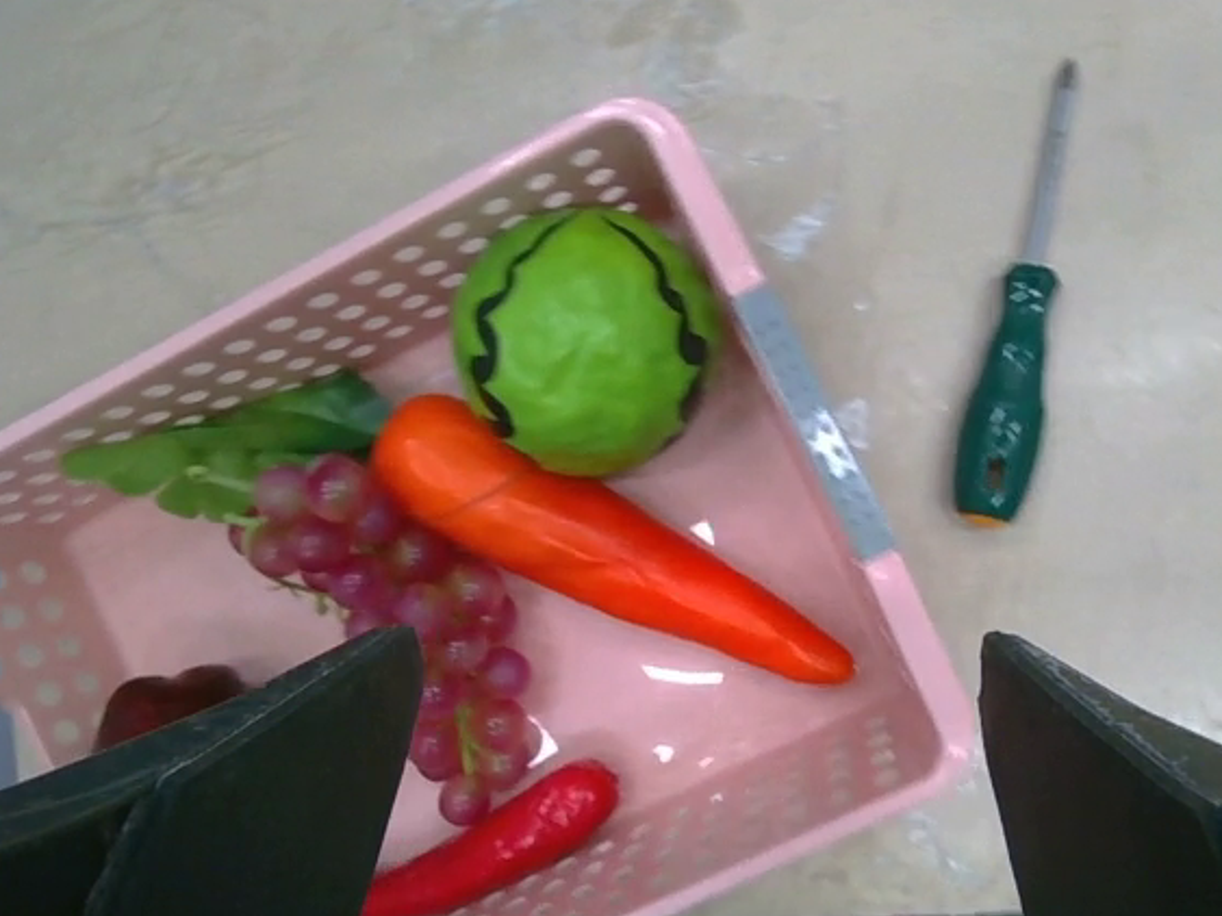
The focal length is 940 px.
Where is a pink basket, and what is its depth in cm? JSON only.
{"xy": [18, 587], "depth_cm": 33.2}
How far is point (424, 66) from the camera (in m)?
0.346
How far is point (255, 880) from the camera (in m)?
0.097
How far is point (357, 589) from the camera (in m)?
0.295
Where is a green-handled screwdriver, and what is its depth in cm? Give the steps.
Pixel: (1003, 422)
Edge pixels: (982, 525), (1075, 63)
Size in the image = sqrt((1075 - 982)^2 + (525 - 63)^2) = 471 px
True size ≈ 16.4 cm
Depth = focal length * true size / size in the image = 940 * 16.4 / 471 = 32.7 cm
